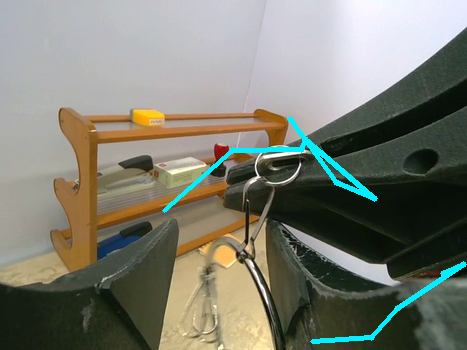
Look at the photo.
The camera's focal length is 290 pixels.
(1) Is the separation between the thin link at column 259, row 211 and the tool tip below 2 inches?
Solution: yep
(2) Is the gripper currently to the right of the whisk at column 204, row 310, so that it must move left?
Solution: yep
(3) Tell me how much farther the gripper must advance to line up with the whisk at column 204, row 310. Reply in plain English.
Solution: The forward offset of the whisk at column 204, row 310 from the gripper's fingertips along the approach axis is 3.3 inches.
